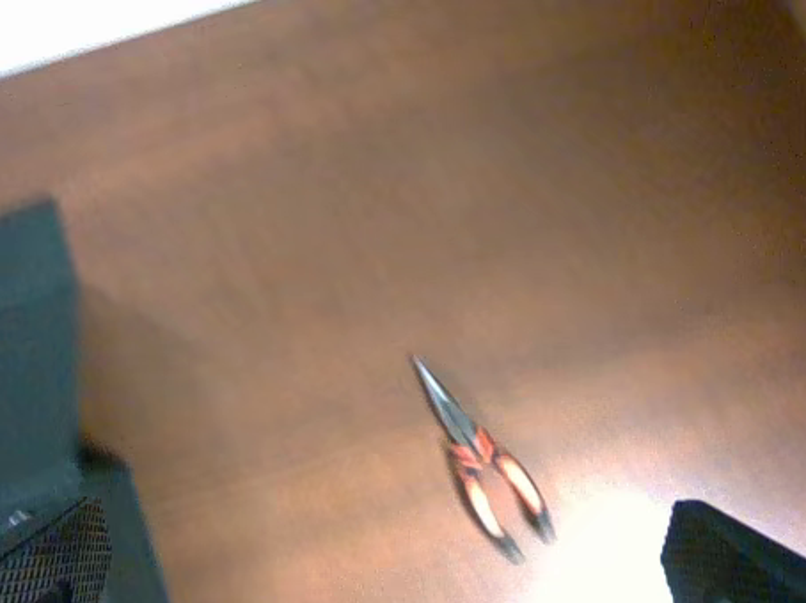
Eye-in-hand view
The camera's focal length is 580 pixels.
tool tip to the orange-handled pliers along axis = 31 centimetres.
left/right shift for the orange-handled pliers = Right by 7 centimetres.
